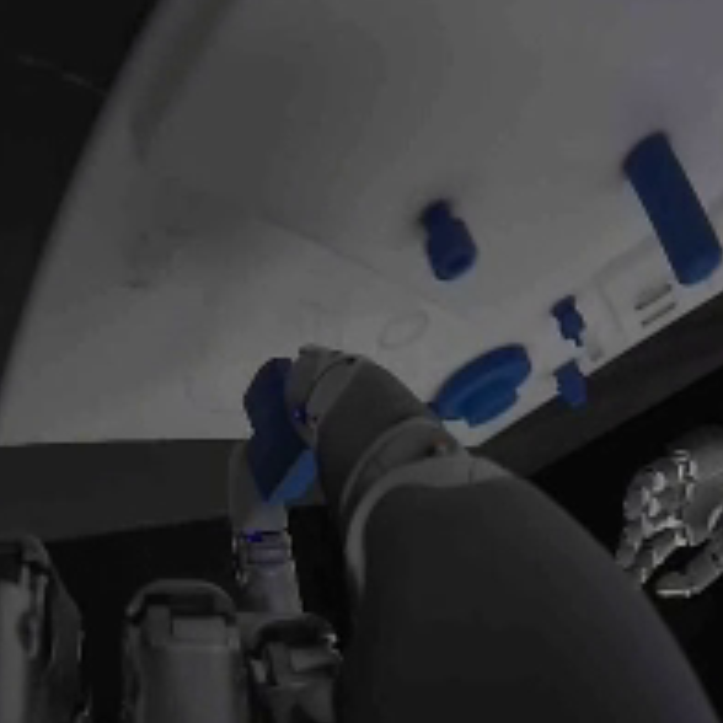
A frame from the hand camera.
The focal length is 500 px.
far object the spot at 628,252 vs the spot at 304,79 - The spot at 628,252.
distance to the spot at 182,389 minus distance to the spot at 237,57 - 10.1 cm.
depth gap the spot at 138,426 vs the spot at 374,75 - 9.0 cm.
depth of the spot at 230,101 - 9.0 cm.
